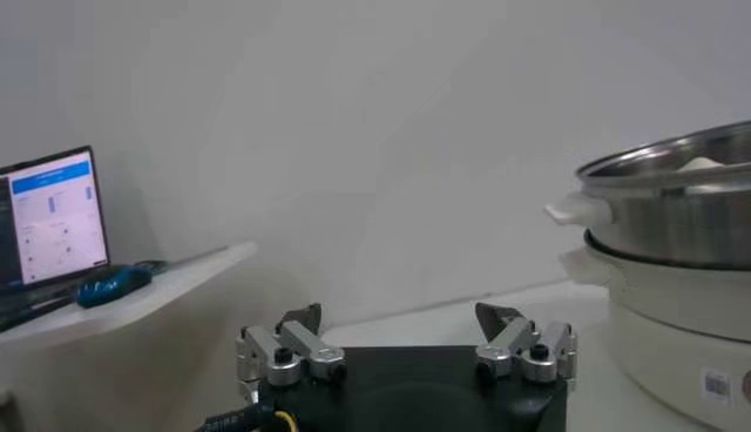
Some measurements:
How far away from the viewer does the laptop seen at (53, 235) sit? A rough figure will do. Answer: 73 centimeters, roughly.
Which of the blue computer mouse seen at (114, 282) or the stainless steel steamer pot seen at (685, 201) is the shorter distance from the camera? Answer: The stainless steel steamer pot is the nearer one.
